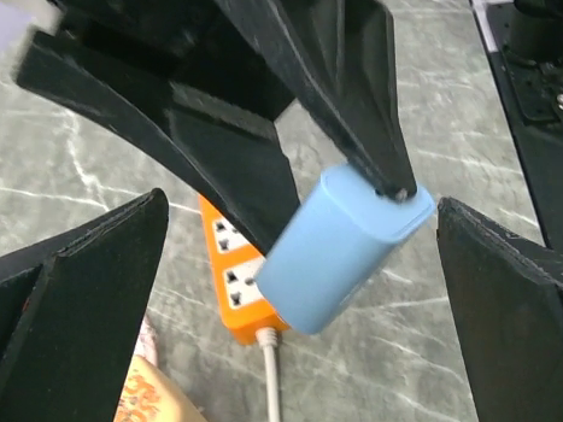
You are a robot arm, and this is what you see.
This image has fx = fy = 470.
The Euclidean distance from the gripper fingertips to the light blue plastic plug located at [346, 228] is 31 mm.
